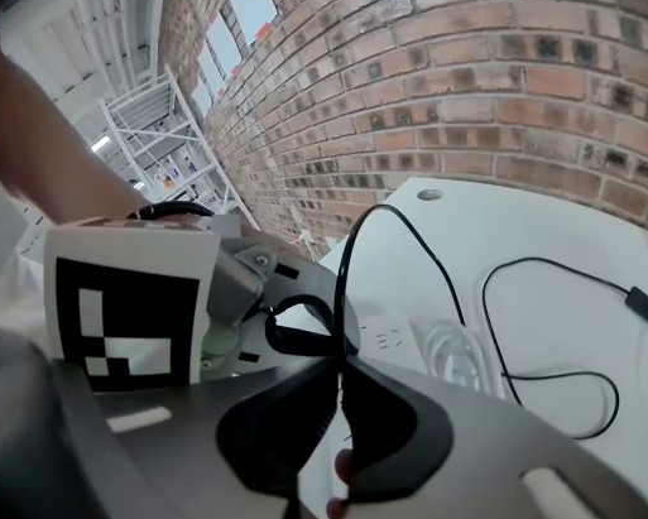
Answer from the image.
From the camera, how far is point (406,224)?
31.8 centimeters
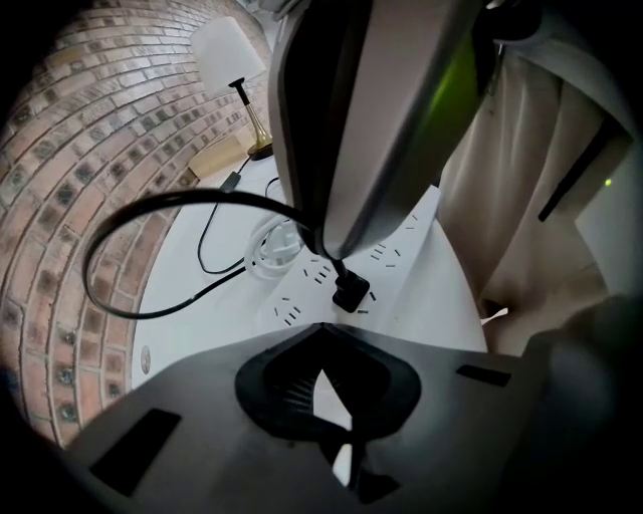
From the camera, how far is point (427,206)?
13.1 centimeters
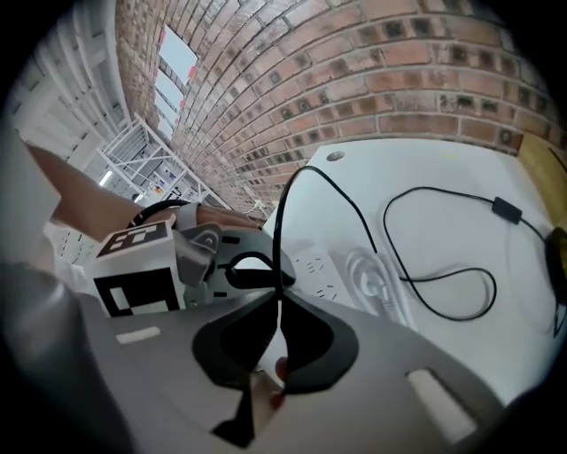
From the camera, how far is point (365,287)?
12.9 centimeters
